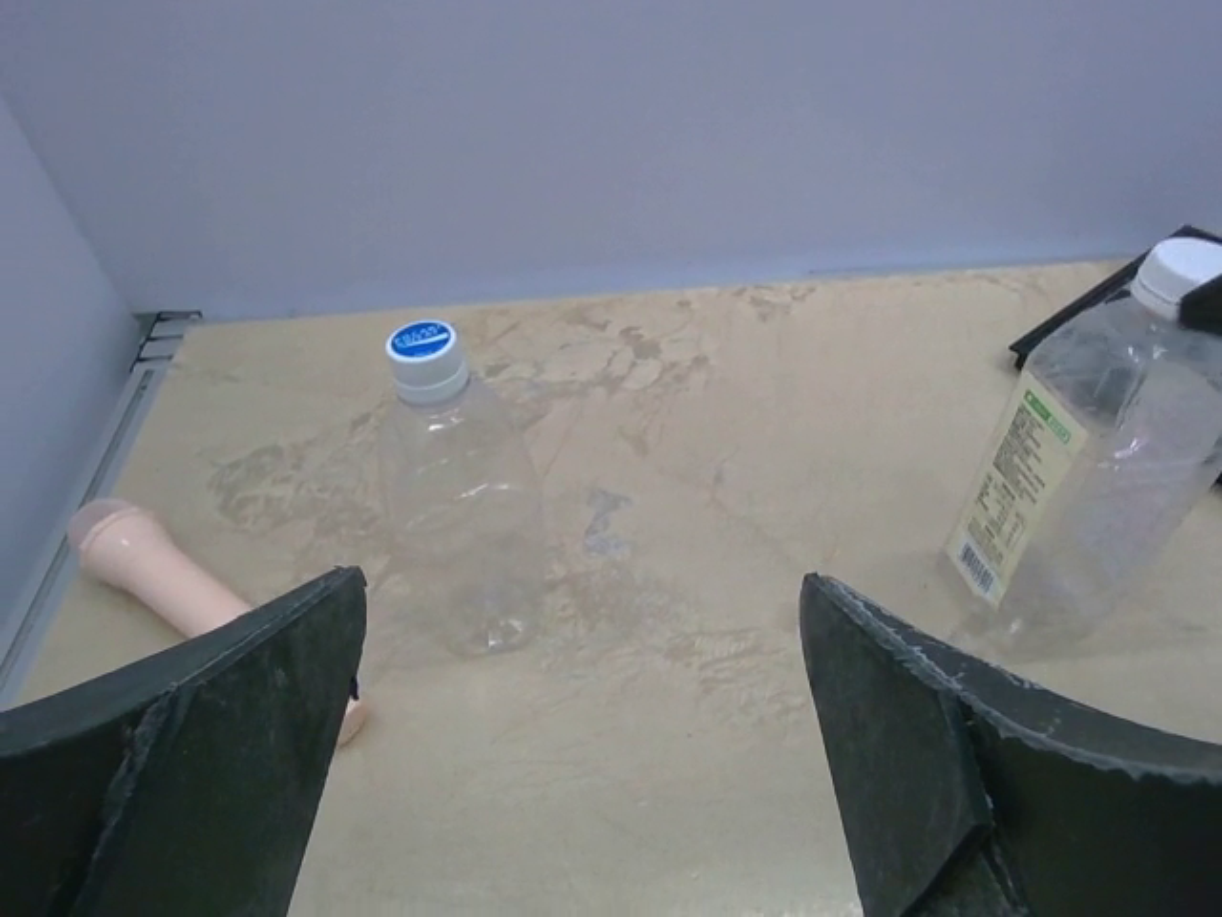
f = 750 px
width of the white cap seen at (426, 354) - 2.8cm
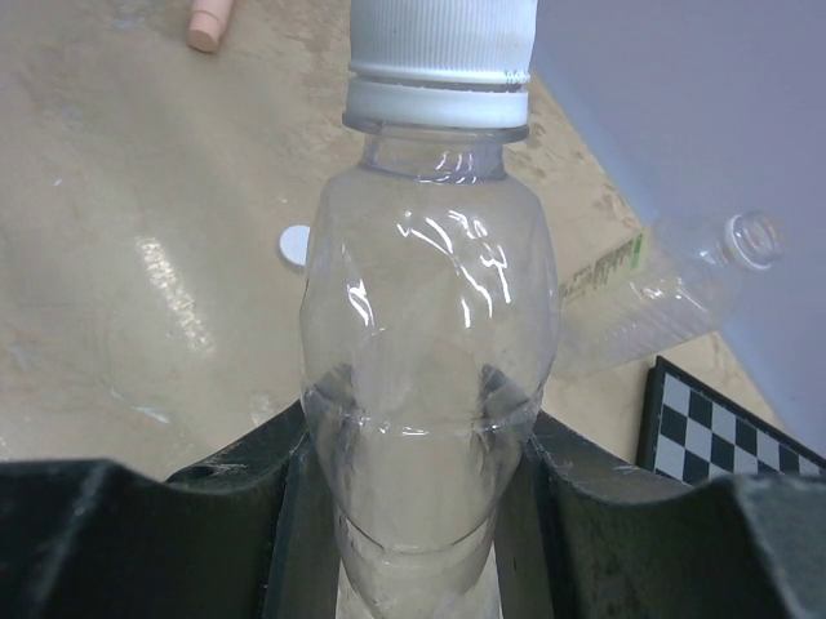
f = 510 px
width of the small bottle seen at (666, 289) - 9.1cm
